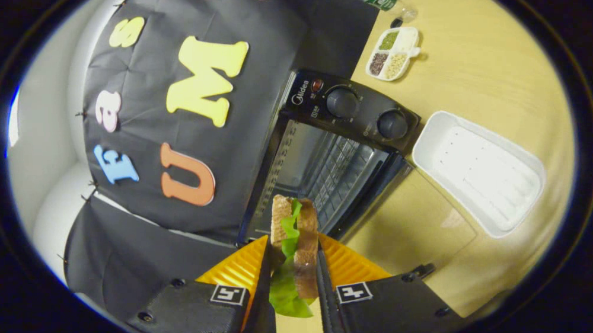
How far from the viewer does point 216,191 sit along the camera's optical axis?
2.483ft

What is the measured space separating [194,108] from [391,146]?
676 millimetres

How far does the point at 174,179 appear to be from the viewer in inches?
27.92

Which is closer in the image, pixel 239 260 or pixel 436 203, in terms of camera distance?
pixel 239 260

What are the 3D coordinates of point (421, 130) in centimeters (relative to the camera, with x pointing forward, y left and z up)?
(22.9, -18.1, 5.7)

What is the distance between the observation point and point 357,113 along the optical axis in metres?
0.20

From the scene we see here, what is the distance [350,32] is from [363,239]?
2.242 ft

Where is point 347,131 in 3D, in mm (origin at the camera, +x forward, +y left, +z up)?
(214, -60, 45)

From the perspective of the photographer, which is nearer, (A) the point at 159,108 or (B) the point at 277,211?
(B) the point at 277,211

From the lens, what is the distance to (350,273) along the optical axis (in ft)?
0.27

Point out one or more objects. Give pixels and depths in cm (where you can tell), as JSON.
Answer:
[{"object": "sandwich", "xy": [294, 233], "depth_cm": 12.5}, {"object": "worktop", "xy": [490, 49]}, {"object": "electric oven", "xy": [335, 143]}]

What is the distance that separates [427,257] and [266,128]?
2.074ft

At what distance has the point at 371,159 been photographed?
0.26 meters

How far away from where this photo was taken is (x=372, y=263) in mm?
91

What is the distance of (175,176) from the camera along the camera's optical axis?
70.7 cm

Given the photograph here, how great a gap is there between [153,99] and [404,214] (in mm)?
904

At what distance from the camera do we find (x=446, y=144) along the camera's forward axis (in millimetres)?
173

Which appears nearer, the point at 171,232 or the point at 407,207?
the point at 407,207
